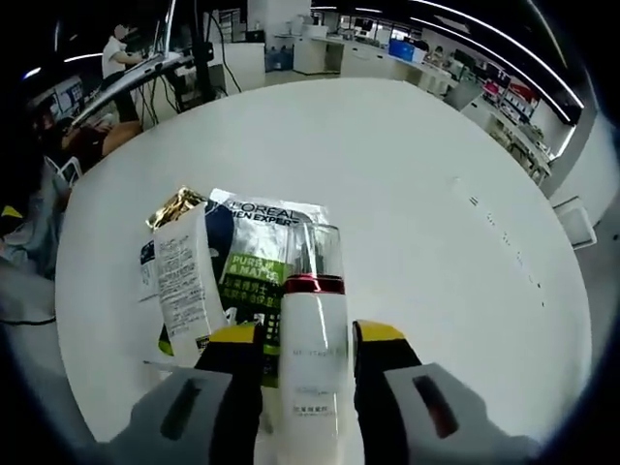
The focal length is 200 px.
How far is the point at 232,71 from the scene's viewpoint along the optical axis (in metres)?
1.269

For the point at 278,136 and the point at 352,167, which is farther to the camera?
the point at 278,136

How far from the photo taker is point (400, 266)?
16.6cm

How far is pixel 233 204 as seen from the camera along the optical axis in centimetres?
18.8

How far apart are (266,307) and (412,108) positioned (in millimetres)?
544

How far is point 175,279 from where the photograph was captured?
0.398ft

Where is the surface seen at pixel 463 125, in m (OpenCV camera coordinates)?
(0.480, -0.329, 0.427)

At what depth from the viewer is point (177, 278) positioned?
0.399ft

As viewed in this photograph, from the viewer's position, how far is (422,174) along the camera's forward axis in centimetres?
24.2

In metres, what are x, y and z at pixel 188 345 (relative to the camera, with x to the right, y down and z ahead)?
(-0.073, 0.069, 0.094)

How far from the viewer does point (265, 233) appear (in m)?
0.174

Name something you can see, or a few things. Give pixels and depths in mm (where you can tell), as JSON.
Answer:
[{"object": "person", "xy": [121, 48]}, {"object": "white printed tube", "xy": [184, 281], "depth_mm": 120}, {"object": "gold wrapper", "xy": [174, 206], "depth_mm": 180}, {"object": "white bottle", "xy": [312, 349], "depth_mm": 92}]

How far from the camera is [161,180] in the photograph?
0.207 m

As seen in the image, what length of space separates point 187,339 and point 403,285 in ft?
0.551

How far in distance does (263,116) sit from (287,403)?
1.191 ft

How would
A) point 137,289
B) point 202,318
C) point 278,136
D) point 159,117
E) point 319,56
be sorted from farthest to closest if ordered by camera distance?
1. point 319,56
2. point 159,117
3. point 278,136
4. point 137,289
5. point 202,318

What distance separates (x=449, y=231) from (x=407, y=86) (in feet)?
2.293

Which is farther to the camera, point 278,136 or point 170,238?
point 278,136
